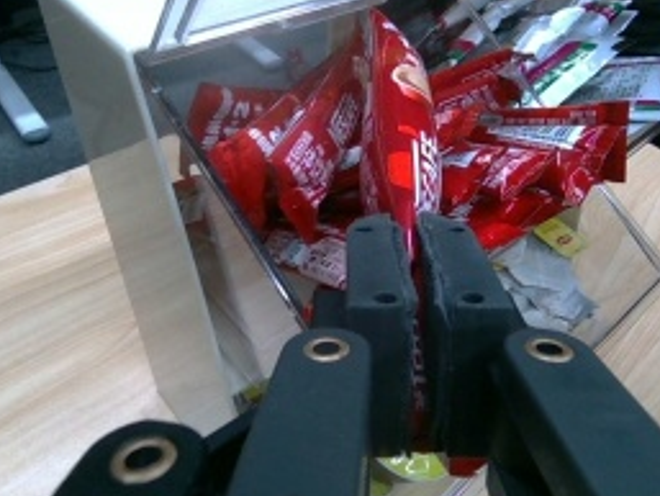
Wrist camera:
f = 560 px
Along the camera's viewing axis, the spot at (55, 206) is 0.440 metres out.
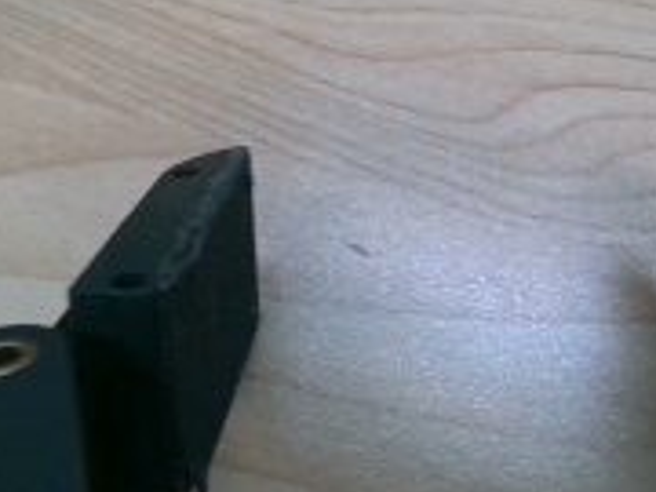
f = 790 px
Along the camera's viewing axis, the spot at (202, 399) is 0.076 metres out.
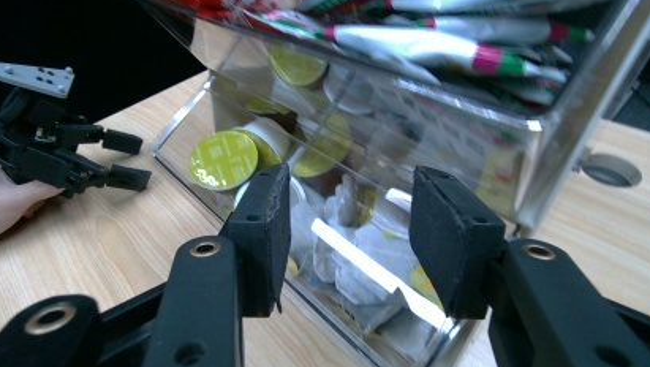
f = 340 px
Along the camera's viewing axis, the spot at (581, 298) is 0.057 metres out.
